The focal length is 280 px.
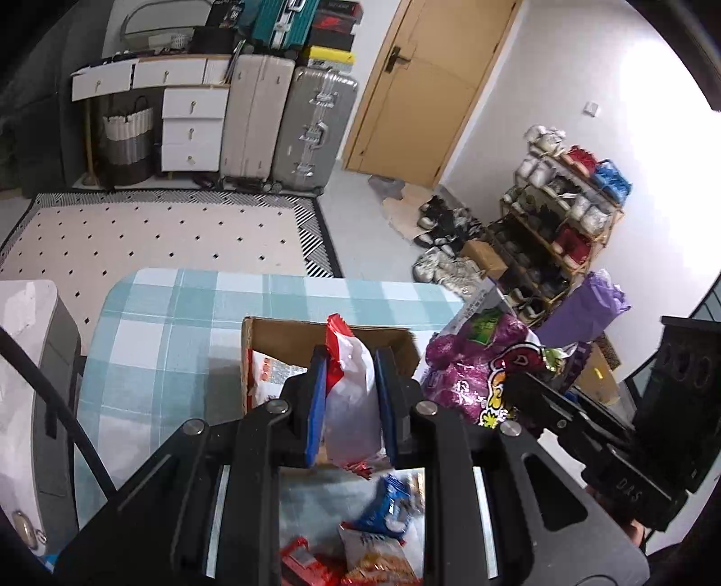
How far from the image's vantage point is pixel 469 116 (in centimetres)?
201.9

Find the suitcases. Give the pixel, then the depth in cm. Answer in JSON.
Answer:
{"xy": [311, 131], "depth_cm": 131.9}

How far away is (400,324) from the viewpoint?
0.499 meters

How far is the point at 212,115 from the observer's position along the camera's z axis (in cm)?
109.6

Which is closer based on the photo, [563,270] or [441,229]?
[563,270]

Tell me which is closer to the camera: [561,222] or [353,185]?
[561,222]

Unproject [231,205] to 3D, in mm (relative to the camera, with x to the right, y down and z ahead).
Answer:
(-641, -414, 1326)

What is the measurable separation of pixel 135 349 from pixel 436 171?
8.708ft

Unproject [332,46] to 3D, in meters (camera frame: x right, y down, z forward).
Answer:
(-0.116, -1.290, 1.095)

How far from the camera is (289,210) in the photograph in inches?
56.83

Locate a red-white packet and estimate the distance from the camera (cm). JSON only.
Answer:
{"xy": [354, 392], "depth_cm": 10.0}

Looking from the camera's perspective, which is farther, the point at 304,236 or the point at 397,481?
the point at 304,236

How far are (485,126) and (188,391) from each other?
2655 mm

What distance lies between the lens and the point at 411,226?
5.827 feet

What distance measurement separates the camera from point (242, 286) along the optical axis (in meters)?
0.443

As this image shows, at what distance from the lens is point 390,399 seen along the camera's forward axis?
0.278ft

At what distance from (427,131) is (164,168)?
2020mm

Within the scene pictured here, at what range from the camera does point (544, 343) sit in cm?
130.3

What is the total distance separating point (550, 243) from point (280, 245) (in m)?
1.451

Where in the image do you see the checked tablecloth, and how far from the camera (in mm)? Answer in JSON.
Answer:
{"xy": [180, 315], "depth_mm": 363}
